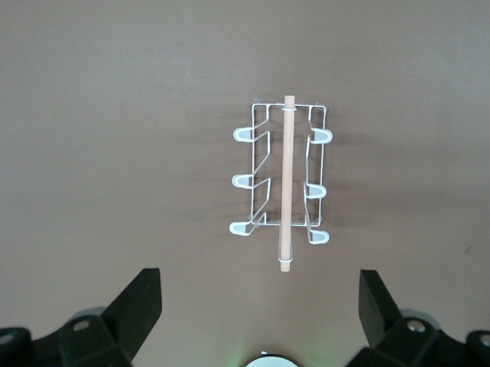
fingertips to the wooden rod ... 315 mm
